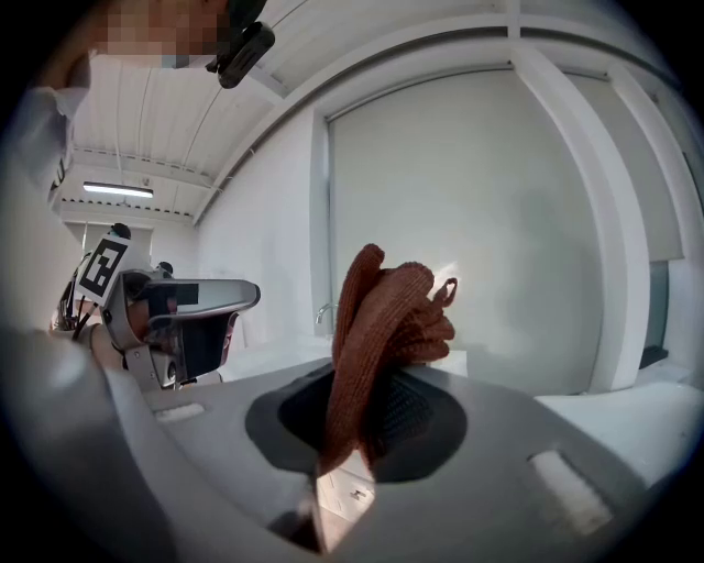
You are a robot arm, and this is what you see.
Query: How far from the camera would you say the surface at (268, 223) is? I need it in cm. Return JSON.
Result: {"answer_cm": 123.1}
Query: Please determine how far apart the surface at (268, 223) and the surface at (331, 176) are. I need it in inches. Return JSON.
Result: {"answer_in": 24.5}
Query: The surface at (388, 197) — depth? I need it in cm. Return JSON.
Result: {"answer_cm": 90.5}
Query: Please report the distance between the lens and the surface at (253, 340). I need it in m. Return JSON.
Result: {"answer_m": 1.354}
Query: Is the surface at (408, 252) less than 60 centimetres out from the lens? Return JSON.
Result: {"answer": false}
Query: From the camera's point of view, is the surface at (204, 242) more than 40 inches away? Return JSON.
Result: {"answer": true}
